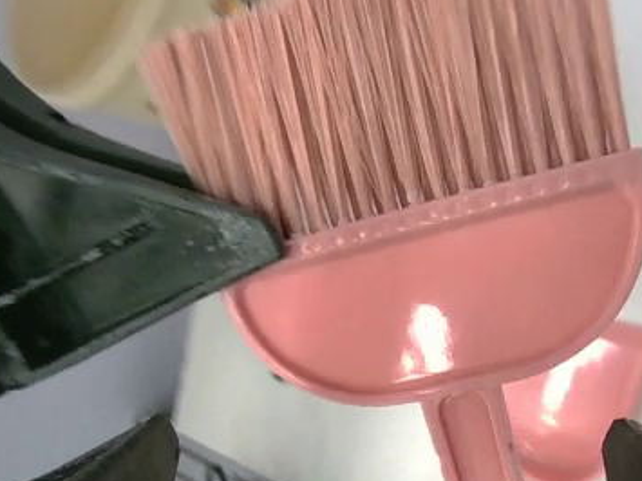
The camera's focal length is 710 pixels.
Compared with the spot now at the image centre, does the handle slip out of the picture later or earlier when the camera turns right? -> Later.
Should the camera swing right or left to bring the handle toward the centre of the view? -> Right.
